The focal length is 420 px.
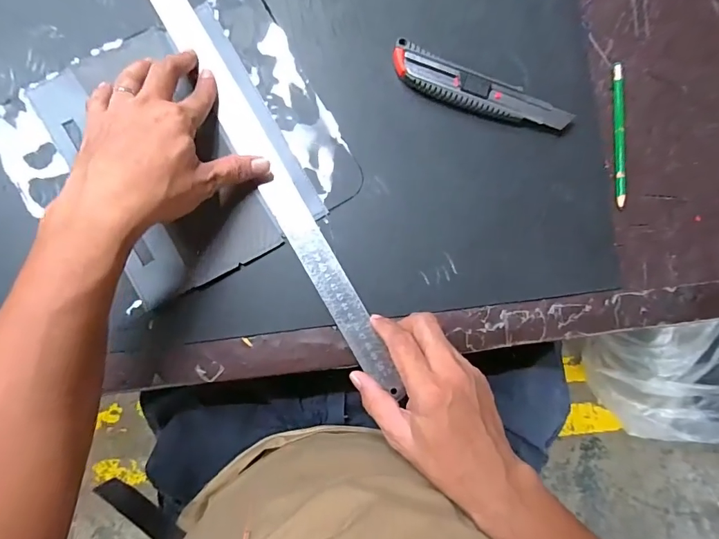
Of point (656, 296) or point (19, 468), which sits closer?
point (19, 468)

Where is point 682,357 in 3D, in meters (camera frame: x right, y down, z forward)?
(0.752, 0.205, 0.989)

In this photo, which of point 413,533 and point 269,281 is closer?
point 413,533

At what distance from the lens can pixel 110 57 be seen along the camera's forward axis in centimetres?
37.2

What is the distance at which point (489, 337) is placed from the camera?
1.258 feet

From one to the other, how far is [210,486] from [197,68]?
0.388m

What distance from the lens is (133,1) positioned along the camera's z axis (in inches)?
14.84

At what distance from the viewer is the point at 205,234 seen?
368 mm

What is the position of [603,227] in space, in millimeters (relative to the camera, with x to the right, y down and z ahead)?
(227, -39, 393)

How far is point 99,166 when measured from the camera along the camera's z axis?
0.272 metres

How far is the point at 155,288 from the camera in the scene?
0.360m

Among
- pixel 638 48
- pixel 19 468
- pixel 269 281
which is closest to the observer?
pixel 19 468

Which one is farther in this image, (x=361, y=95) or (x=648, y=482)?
(x=648, y=482)

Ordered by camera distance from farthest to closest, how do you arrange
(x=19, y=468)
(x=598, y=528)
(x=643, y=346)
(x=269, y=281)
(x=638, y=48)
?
(x=598, y=528) → (x=643, y=346) → (x=638, y=48) → (x=269, y=281) → (x=19, y=468)

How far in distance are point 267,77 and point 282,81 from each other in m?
0.014

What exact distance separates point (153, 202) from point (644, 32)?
47.5 cm

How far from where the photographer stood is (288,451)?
38.3 cm

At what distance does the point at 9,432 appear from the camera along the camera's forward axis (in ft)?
0.791

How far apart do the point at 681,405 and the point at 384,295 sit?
1.056m

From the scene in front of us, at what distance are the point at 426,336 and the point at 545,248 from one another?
5.89 inches

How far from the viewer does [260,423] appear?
43.3 centimetres

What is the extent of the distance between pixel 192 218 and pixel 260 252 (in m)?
0.066

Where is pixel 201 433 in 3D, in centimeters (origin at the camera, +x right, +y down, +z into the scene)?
(-15.5, 16.1, 41.7)
